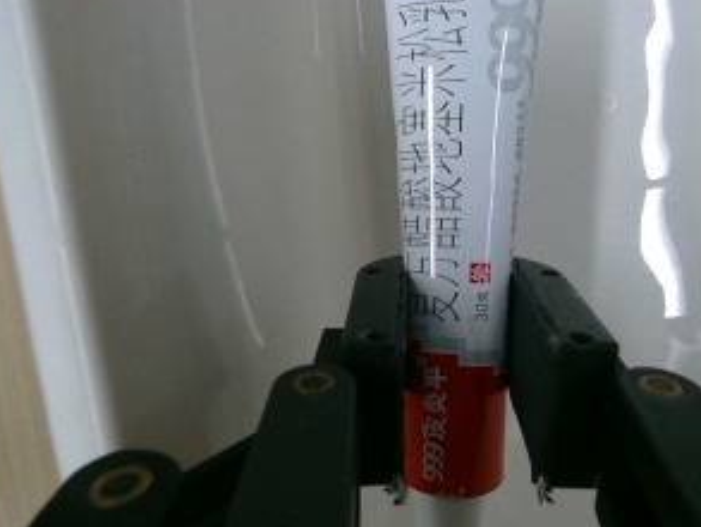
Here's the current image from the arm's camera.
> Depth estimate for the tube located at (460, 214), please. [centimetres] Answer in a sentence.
Relative to the camera, the tube located at (460, 214) sits at a depth of 8.5 centimetres.
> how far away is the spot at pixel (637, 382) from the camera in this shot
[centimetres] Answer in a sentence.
The depth of the spot at pixel (637, 382) is 6.6 centimetres.
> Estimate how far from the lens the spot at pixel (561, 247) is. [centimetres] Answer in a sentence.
From where the picture was taken, the spot at pixel (561, 247) is about 16.7 centimetres away.
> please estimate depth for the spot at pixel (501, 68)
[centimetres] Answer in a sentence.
Looking through the camera, the spot at pixel (501, 68) is about 7.9 centimetres away.
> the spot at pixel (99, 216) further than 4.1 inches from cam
Yes.
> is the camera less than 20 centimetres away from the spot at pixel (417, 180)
Yes.
